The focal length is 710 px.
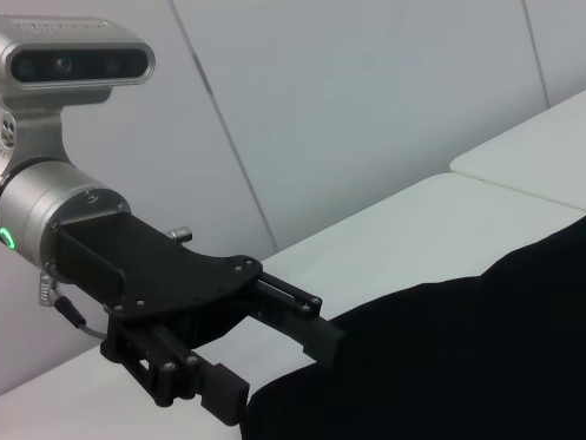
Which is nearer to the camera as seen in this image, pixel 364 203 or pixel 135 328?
pixel 135 328

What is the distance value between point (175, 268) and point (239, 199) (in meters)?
0.46

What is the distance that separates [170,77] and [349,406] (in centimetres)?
43.5

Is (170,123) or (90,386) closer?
(90,386)

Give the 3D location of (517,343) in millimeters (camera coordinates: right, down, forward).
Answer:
(149, 83, 474)

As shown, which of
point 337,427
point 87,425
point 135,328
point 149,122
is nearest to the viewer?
point 135,328

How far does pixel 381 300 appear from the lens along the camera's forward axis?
0.60 meters

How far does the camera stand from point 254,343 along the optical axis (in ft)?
2.02

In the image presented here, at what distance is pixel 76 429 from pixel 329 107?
433 millimetres

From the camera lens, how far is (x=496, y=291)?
0.54 metres

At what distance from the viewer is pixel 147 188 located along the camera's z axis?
80.2cm

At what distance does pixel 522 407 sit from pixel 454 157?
1.648 ft

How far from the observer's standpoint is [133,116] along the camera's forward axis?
2.534 feet

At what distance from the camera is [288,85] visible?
31.63 inches

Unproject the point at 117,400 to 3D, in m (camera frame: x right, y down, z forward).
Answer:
(-0.147, 0.151, 0.618)

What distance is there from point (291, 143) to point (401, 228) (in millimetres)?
183

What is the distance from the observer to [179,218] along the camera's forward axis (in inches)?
32.32

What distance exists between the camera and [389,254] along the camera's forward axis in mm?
676

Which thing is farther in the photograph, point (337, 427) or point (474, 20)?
point (474, 20)

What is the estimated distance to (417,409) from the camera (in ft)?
1.48

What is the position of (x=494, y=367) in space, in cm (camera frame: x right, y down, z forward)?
(13.0, 9.5, 46.1)

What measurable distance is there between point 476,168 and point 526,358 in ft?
1.18

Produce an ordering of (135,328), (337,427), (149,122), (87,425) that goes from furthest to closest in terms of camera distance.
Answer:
1. (149,122)
2. (87,425)
3. (337,427)
4. (135,328)
